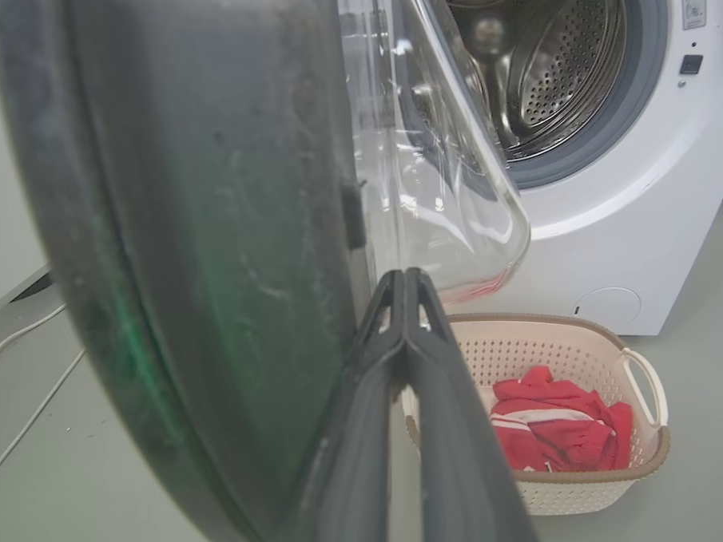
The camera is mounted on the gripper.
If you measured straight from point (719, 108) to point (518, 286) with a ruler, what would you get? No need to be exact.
Straight line: 364 mm.
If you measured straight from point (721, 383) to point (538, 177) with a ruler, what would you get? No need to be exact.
Straight line: 490 mm.
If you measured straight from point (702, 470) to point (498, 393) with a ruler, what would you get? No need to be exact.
Straight line: 302 mm.
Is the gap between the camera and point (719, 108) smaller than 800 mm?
Yes
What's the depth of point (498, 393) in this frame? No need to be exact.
The camera is 594 mm from point (498, 393).
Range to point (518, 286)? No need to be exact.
Point (518, 286) sits about 638 mm away.
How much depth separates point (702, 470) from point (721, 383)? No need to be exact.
Approximately 97 mm.
